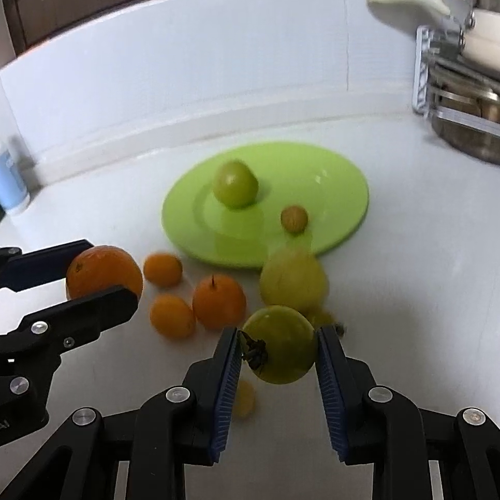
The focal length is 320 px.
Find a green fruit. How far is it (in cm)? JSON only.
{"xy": [281, 351], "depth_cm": 10.2}
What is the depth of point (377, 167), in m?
0.384
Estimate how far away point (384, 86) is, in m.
0.487
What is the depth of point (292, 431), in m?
0.177
